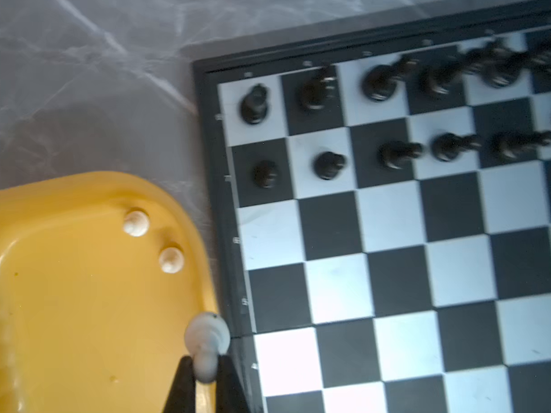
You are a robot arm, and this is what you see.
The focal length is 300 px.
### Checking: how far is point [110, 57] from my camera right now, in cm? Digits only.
18

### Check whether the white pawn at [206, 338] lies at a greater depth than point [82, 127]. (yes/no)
no

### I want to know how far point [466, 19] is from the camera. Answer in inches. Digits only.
8

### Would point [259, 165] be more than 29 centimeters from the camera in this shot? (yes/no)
no

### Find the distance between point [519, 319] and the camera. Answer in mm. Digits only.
214

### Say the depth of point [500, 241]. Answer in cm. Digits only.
21

